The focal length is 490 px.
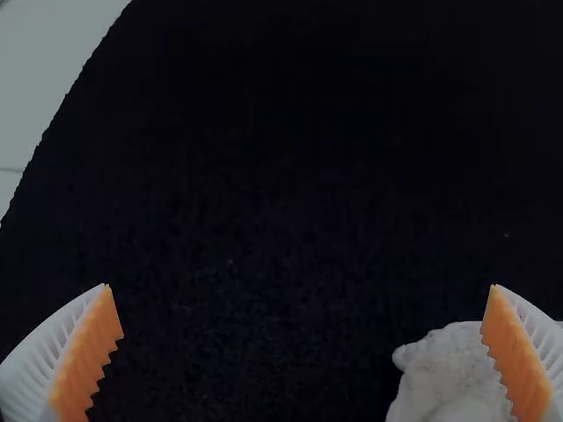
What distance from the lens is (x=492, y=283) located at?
10.65 inches

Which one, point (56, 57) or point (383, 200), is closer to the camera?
point (383, 200)

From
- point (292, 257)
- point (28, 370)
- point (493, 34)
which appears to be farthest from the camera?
point (493, 34)

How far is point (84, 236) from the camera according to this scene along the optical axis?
25.4 cm

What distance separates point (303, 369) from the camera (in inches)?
9.05

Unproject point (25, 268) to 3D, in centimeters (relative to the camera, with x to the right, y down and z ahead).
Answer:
(-16.5, 2.9, 23.6)

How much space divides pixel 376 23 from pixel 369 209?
0.216m

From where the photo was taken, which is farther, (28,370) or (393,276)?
(393,276)

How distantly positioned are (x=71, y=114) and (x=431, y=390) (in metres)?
0.295

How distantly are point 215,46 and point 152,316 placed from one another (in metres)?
0.230

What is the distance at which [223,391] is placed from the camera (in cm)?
21.8

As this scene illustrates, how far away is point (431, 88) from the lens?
365 mm

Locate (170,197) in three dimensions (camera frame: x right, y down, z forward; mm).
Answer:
(-81, -13, 277)

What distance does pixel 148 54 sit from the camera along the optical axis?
35.1cm

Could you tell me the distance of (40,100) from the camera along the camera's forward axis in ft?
1.049

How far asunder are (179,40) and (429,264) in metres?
0.265

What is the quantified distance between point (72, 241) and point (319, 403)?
165 mm

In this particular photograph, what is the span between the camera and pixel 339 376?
0.753ft

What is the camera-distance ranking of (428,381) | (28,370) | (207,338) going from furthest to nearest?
(207,338), (428,381), (28,370)

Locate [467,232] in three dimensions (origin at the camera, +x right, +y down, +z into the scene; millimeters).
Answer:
(100, 8, 289)

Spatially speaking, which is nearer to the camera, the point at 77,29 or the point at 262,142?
the point at 262,142

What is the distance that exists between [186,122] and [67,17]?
0.227 metres

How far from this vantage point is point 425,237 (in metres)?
0.283
